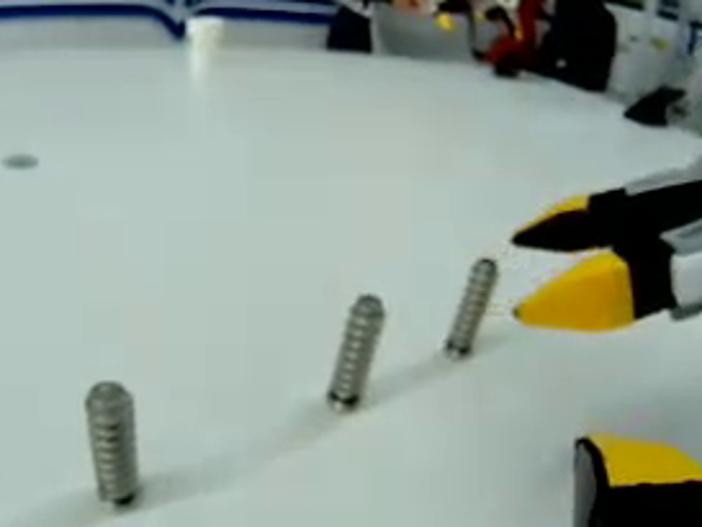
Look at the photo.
From the lens, point 183,129 is about 56.2 centimeters away.
Point 597,1 and point 52,19 differ in depth, and the closer of them is point 52,19.
Point 183,129 and point 142,194 are 18.1 centimeters apart.
A string stretched from point 52,19 to point 196,39 would measure 132.4 centimeters.
Comparing how far point 142,194 and point 554,345 are from the camera, the nearer is point 554,345.
As far as I can tell, point 196,39 is 87.8 centimeters from the camera.
